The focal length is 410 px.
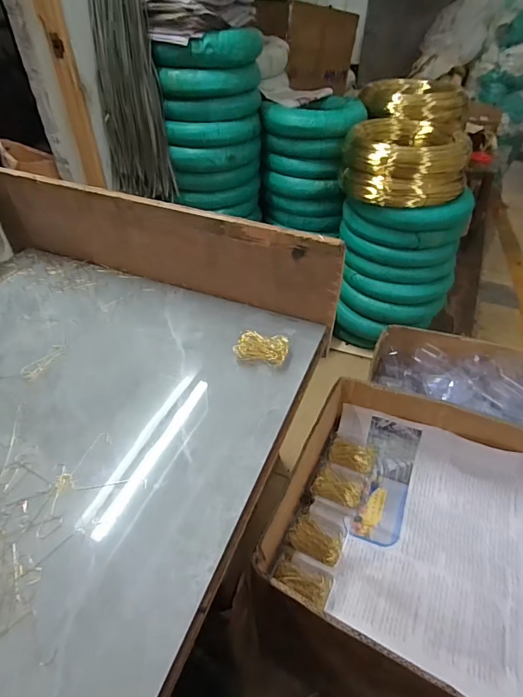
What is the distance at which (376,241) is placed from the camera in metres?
1.571

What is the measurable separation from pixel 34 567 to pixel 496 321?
2.101 metres

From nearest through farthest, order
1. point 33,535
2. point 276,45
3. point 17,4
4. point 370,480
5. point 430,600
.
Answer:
point 33,535, point 430,600, point 370,480, point 17,4, point 276,45

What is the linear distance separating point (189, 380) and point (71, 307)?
10.51 inches

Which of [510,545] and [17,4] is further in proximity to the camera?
[17,4]

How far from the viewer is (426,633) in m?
0.513

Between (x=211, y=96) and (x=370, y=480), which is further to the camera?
(x=211, y=96)

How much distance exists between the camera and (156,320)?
0.654 metres

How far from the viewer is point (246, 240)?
0.604 meters

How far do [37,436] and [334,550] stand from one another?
16.18 inches

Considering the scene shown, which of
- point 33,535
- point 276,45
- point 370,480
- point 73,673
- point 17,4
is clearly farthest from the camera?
point 276,45

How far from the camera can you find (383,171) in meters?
1.471

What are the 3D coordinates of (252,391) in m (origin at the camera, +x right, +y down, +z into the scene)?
(-0.012, 0.057, 0.547)

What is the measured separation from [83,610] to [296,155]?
1657 mm

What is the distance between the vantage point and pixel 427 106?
5.662 feet

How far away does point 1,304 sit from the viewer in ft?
2.205

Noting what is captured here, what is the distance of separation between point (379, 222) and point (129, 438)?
1.330 m

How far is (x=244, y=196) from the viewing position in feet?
5.805

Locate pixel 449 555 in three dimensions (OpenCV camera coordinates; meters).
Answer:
(0.256, 0.283, 0.563)

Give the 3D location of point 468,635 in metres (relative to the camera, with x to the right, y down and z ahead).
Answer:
(0.253, 0.350, 0.503)

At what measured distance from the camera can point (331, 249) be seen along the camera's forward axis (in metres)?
0.559

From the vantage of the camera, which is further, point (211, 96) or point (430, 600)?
point (211, 96)

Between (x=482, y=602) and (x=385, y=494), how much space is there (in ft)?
0.583
